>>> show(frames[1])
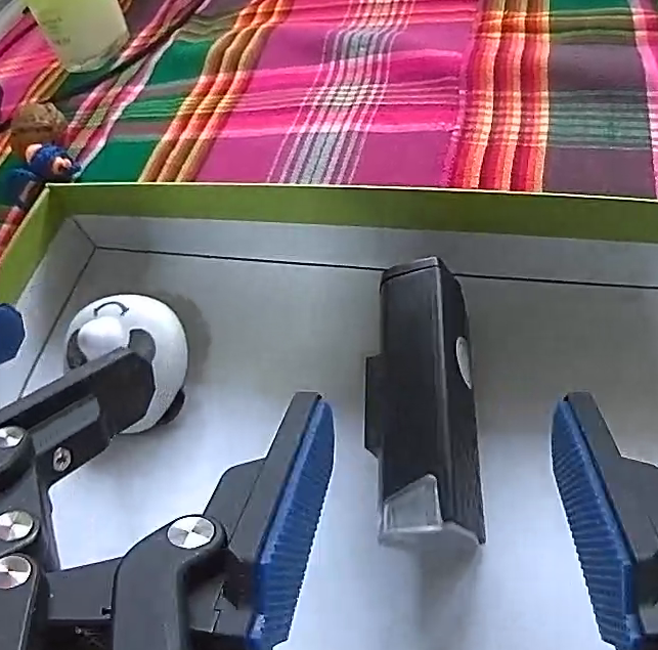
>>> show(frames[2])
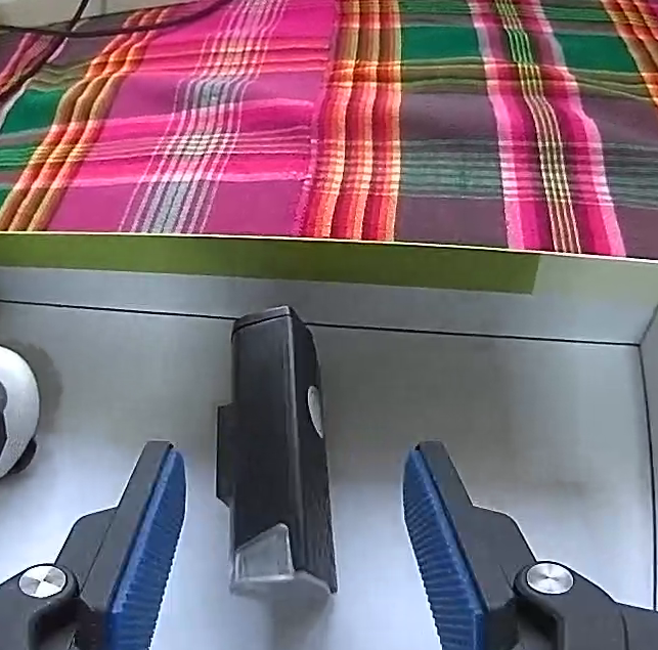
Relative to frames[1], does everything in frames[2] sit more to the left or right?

left

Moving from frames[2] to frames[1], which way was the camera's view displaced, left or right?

left

